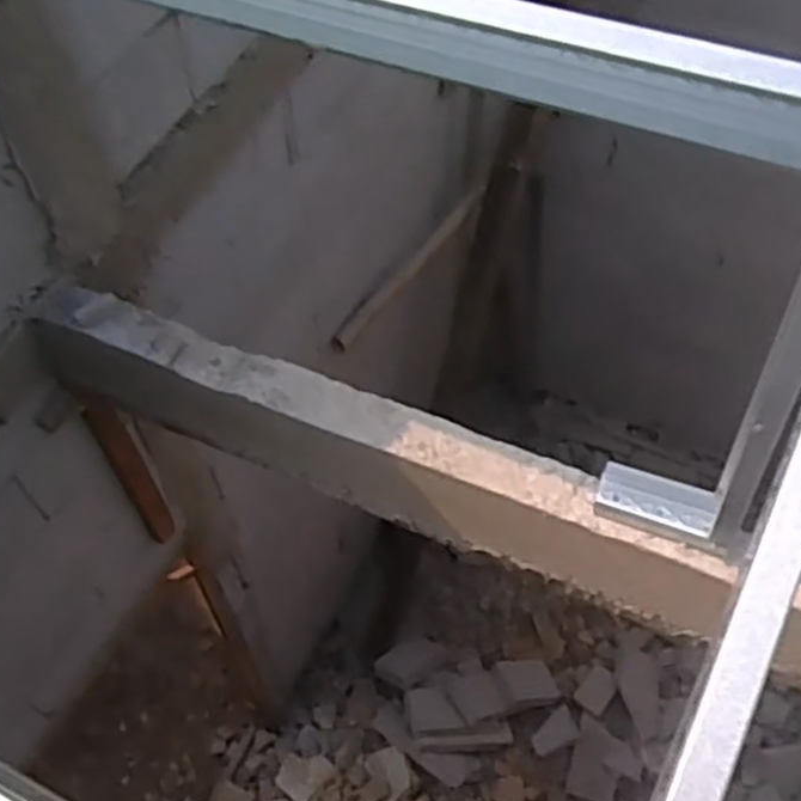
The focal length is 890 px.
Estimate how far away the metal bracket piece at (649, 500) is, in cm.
129.2
